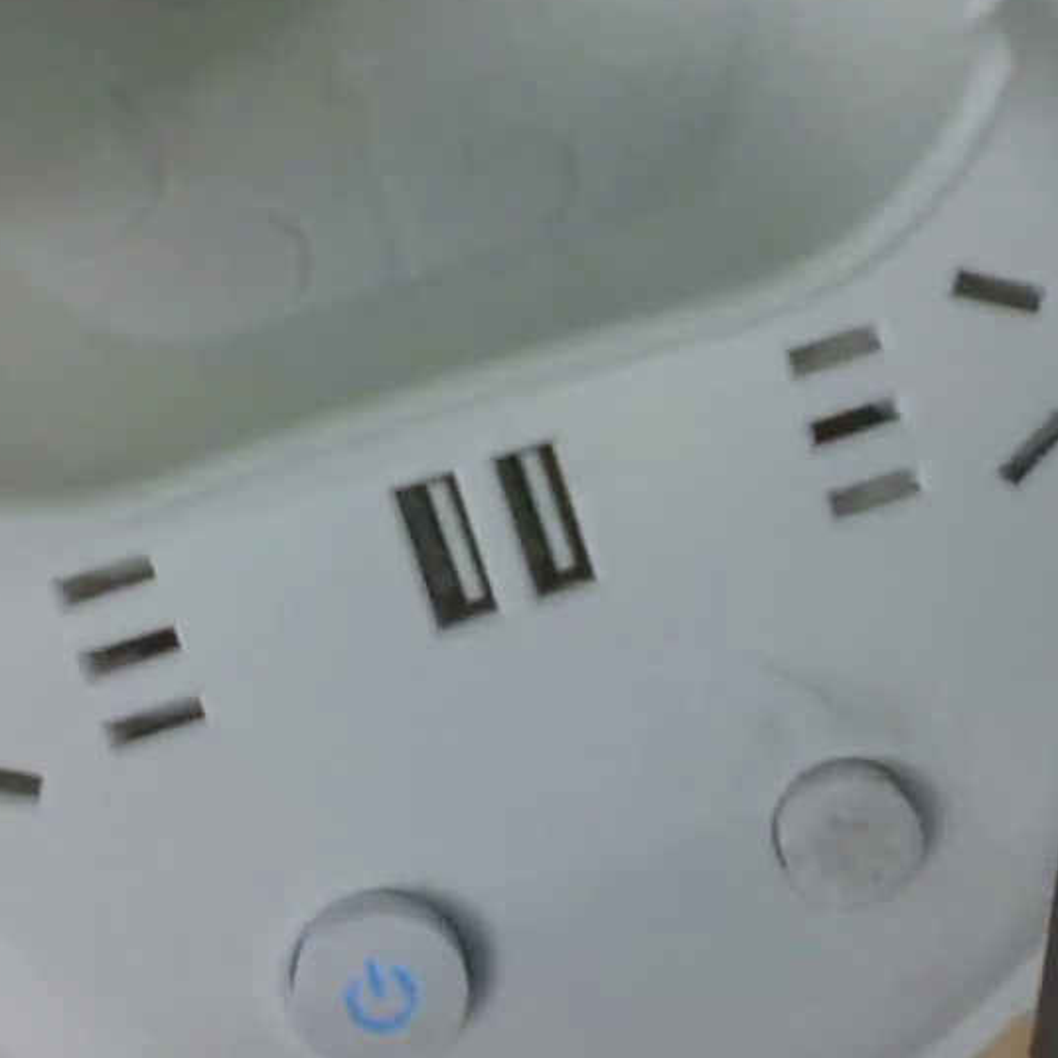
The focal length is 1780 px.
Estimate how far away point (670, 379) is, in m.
0.153
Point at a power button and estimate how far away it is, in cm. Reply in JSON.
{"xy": [377, 985], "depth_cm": 15.5}
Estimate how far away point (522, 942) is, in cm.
15.8
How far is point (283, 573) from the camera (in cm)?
15.1
